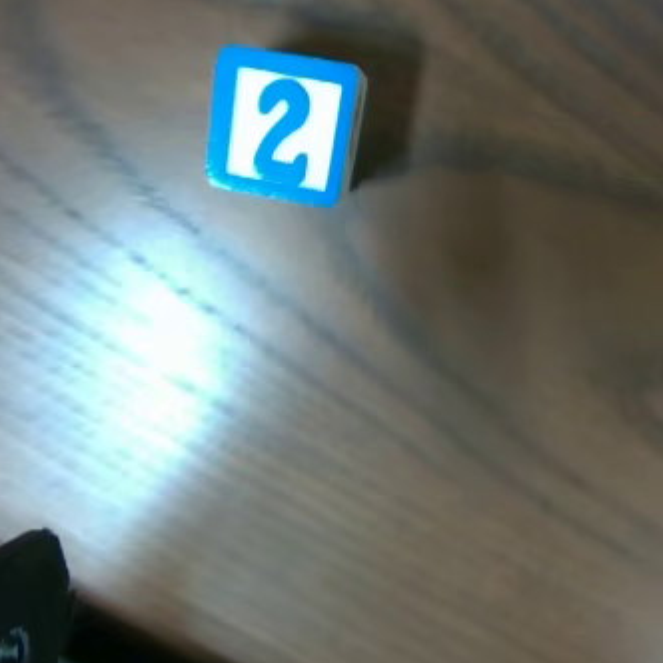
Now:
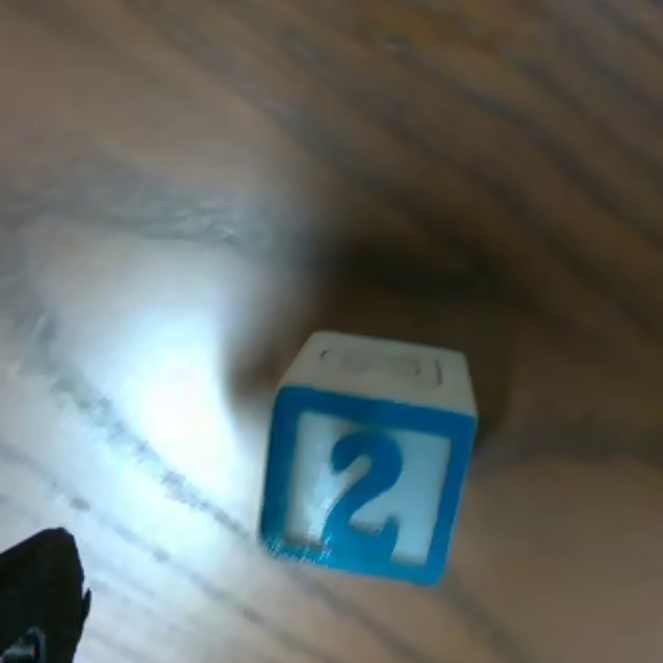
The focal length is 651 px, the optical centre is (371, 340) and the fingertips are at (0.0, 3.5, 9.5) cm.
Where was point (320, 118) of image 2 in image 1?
out of view
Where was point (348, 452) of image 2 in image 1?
[271, 98]
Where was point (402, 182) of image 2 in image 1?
out of view
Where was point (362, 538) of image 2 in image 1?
[280, 171]
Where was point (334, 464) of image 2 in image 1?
[260, 109]
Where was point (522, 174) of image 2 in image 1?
out of view
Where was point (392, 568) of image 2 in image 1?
[301, 194]
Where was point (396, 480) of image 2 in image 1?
[304, 122]
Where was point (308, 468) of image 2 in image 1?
[241, 113]
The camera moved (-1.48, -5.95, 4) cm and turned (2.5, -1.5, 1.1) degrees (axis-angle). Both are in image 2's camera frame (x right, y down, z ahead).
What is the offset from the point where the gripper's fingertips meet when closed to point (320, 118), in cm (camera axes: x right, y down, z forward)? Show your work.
In image 1: out of view, so can't triangulate
Depth ~ 11.3 cm
Right of the camera = (x - centre x) * depth / focal length = (320 - 371) * 11.3 / 651 = -0.9 cm
Down from the camera = (y - centre y) * depth / focal length = (118 - 340) * 11.3 / 651 = -3.9 cm
From the fingertips = (right, down, depth) - fingertips = (-0.9, -3.9, 11.3) - (0.0, 3.5, 9.5) = (-0.9, -7.4, 1.8) cm
Between the fingers? no
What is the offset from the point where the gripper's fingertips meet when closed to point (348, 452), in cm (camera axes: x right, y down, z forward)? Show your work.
In image 1: (271, 98)
Lens distortion: small
Corrected for the turn = (271, 98) rotated by (-2.5, 1.5, -1.1) degrees = (285, 132)
Parallax in y = 132 - 452 = -320 px
Pixels from centre = 132 - 340 = -208 px
Depth = (focal length * move down - pixels from centre * move ahead) / parallax = (651 * (-5.95) - (-208) * 4) / (-320) = (-3873.45 - (-832)) / (-320) = -3041.45 / (-320) = 9.5 cm
Right of the camera = (x - centre x) * depth / focal length = (348 - 371) * 9.5 / 651 = -0.3 cm
Down from the camera = (y - centre y) * depth / focal length = (452 - 340) * 9.5 / 651 = 1.6 cm
From the fingertips = (right, down, depth) - fingertips = (-0.3, 1.6, 9.5) - (0.0, 3.5, 9.5) = (-0.3, -1.9, 0.0) cm
Between the fingers? maybe
